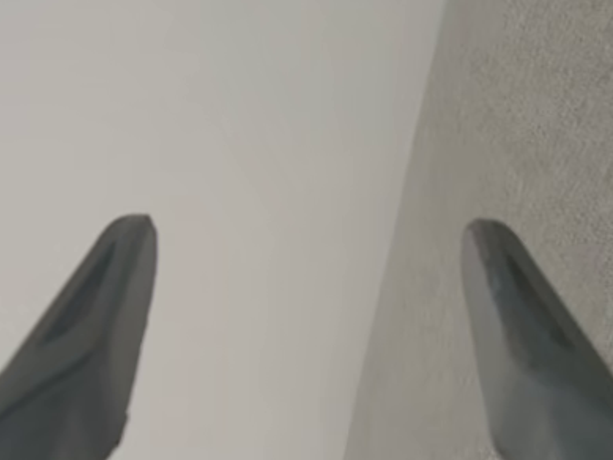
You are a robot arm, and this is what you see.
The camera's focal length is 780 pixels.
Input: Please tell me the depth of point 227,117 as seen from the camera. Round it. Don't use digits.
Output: twenty-five inches
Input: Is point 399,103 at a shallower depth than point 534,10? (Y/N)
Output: N
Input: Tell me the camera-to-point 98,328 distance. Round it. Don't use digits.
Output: four inches
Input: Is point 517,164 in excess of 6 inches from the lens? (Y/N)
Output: Y
